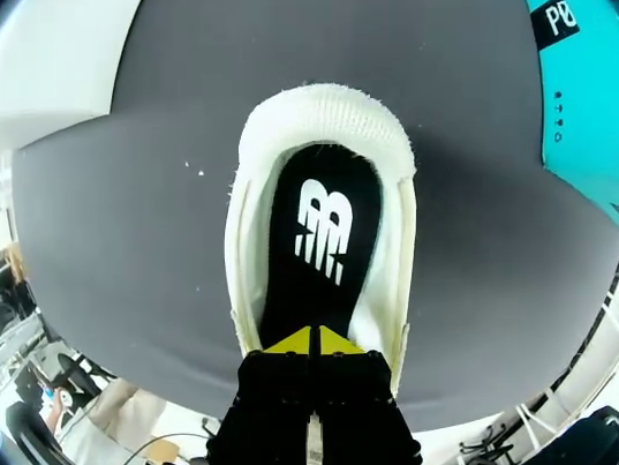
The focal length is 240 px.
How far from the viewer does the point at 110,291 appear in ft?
0.686

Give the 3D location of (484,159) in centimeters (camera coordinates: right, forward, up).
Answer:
(13.6, 14.9, 5.8)

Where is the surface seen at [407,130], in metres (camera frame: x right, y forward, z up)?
(0.067, 0.150, 0.071)

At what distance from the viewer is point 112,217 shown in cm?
18.2

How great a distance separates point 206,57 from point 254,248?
15.5 centimetres

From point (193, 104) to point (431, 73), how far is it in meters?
0.178

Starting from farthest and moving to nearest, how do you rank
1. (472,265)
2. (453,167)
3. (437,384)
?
(437,384), (472,265), (453,167)

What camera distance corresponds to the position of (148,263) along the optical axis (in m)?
0.193

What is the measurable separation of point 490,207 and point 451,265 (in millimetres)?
60

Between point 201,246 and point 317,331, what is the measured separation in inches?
5.03

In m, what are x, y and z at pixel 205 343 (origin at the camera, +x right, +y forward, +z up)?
(-0.107, 0.215, -0.112)

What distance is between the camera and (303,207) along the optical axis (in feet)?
0.417

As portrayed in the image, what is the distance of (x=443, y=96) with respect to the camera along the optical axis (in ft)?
0.456

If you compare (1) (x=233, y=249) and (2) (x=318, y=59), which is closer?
(1) (x=233, y=249)

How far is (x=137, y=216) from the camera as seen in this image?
179mm

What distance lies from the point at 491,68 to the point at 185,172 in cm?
26.5

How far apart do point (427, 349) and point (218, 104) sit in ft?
0.925

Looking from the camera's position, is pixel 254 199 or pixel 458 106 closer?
pixel 254 199

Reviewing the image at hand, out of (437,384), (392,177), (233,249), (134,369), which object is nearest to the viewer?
(392,177)

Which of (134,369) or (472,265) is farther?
(134,369)

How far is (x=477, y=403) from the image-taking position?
0.787ft

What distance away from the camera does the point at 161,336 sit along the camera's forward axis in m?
0.220

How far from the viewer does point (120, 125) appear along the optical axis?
0.156 meters
